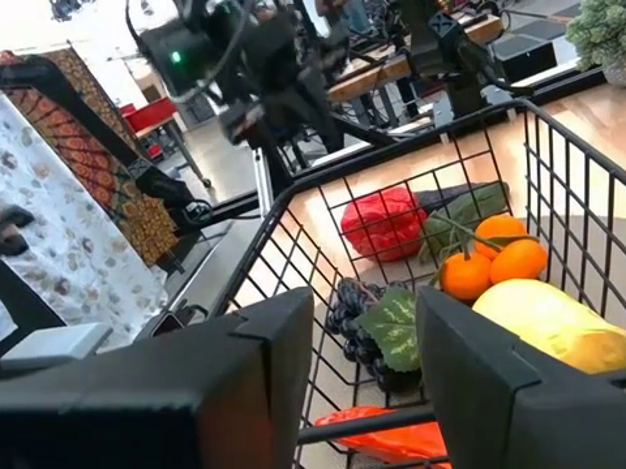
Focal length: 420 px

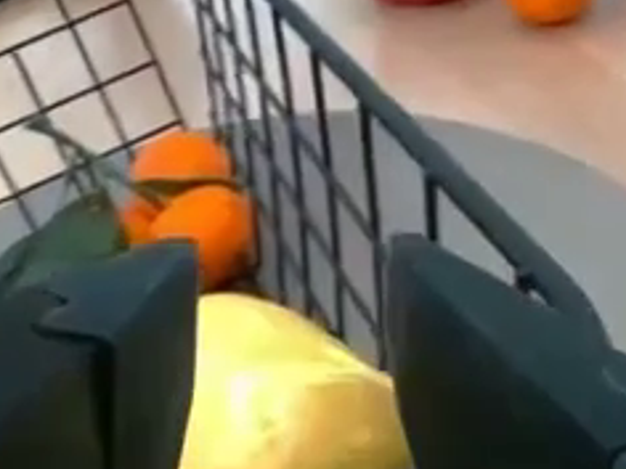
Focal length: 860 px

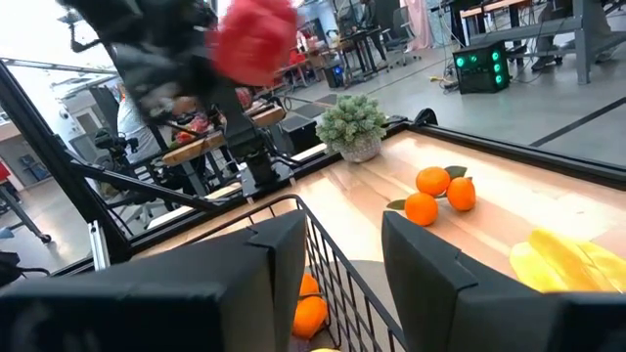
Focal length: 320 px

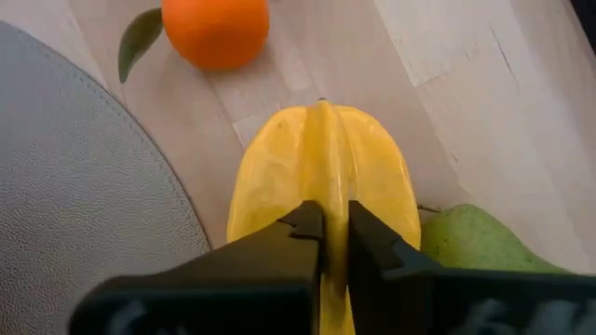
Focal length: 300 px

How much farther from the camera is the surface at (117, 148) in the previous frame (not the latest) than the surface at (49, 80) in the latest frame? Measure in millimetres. 2003 millimeters.
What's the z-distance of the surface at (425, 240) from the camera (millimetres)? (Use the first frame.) Around 385 millimeters.
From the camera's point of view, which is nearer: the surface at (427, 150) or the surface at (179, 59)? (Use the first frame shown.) The surface at (179, 59).
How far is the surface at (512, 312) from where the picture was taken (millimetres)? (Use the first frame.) Around 201 millimeters.
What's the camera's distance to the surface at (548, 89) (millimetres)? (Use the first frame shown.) Around 641 millimeters.
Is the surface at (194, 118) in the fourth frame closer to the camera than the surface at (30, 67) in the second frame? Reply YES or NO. YES.
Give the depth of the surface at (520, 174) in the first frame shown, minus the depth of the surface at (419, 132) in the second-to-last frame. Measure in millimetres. -260 millimeters.
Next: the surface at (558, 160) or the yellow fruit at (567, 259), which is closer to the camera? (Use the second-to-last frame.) The yellow fruit at (567, 259).
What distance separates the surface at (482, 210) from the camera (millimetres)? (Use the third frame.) Around 400 millimeters.
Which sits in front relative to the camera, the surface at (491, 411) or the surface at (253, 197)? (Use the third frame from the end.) The surface at (491, 411).
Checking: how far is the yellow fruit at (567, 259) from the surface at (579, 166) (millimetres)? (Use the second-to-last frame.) Around 231 millimeters.
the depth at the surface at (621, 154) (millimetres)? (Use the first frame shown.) Around 422 millimeters.
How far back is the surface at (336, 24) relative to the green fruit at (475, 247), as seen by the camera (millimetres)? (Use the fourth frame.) Around 25 millimeters.
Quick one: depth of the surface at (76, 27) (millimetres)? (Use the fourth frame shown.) Around 140 millimeters.
